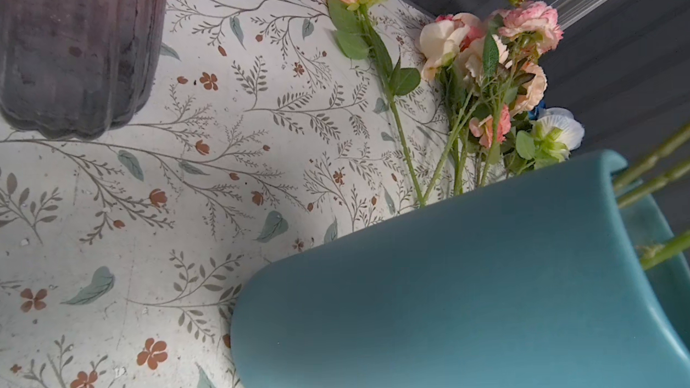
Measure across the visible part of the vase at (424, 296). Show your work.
Real size ≈ 21.1 cm
Endpoints: (231, 318), (687, 267)
Apparent size = √((687 - 231)² + (318 - 267)²) = 459 px
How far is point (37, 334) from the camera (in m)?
0.19
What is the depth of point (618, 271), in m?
0.09
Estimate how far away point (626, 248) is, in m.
0.09
